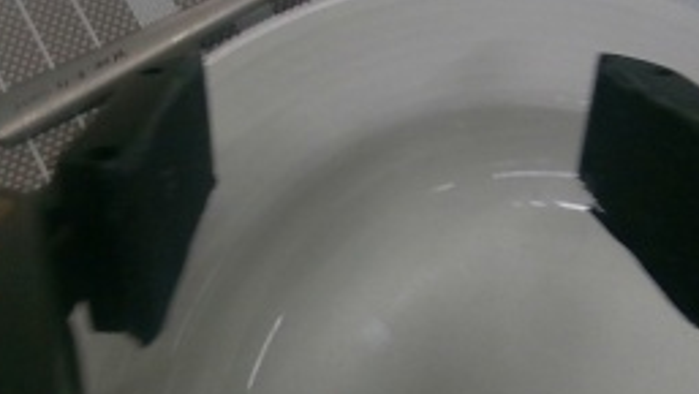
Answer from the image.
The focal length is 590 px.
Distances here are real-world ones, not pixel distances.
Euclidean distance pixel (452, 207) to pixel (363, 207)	2.2 cm.
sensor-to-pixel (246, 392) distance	12.0 cm.
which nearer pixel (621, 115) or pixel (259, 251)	Pixel (621, 115).
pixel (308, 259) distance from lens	12.6 cm.
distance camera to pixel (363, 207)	13.0 cm.
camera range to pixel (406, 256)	13.4 cm.
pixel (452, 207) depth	13.7 cm.
